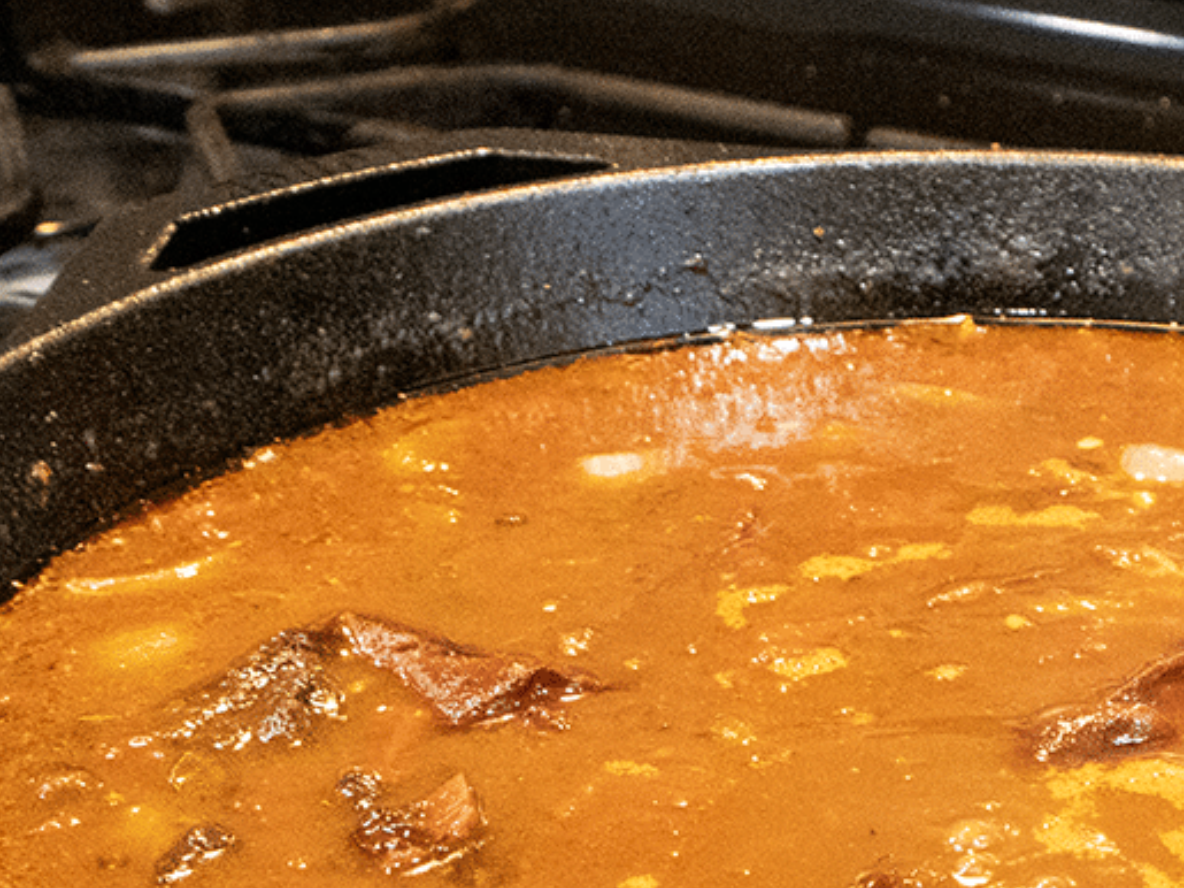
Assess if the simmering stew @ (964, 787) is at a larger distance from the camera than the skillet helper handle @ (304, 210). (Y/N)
N
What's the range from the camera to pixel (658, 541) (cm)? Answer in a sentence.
The distance from the camera to pixel (658, 541) is 54.1 cm.
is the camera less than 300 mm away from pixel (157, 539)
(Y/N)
N
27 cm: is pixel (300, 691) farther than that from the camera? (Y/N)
Y
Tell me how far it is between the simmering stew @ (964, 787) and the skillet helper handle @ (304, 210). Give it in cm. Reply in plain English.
Straight-line distance, the simmering stew @ (964, 787) to the skillet helper handle @ (304, 210): 16.6 cm.
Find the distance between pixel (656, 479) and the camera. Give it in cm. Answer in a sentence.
In this image, the depth of pixel (656, 479) is roughly 55.8 cm.
